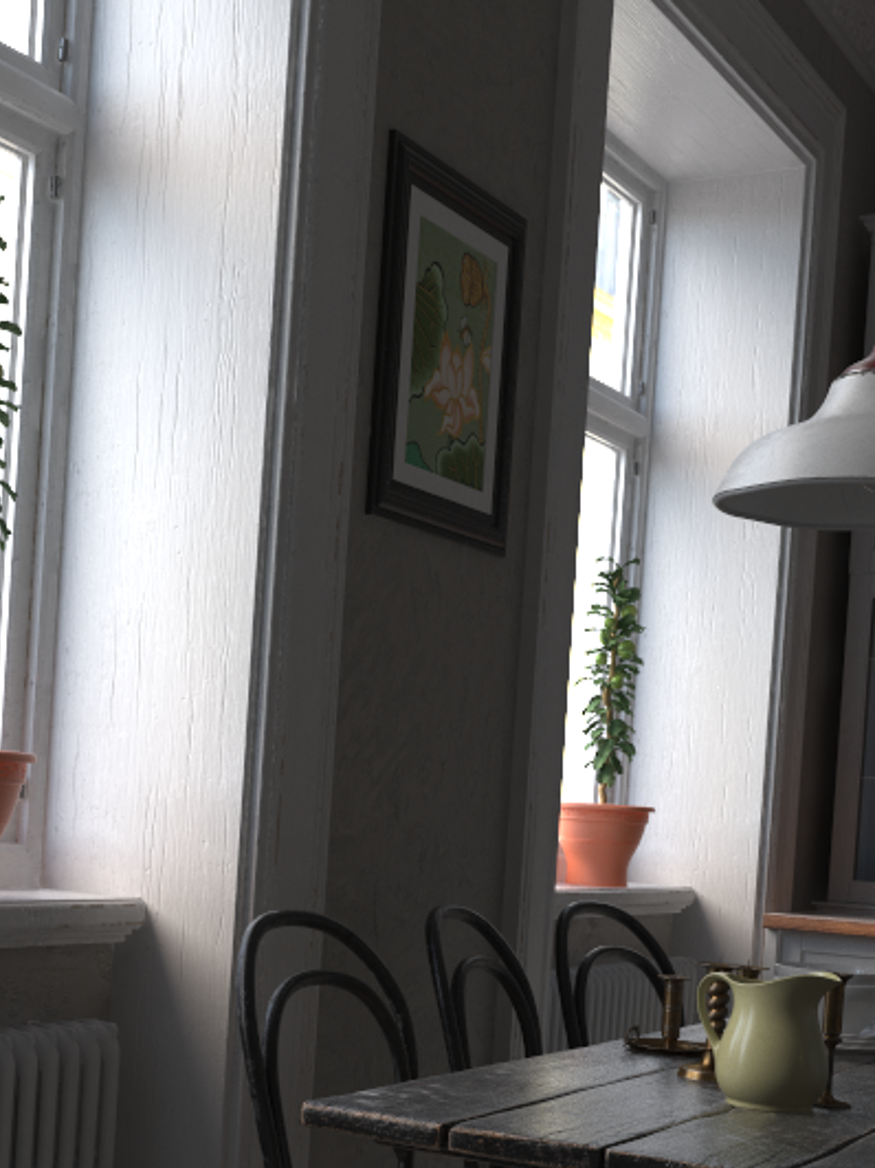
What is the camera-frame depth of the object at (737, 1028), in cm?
254.9
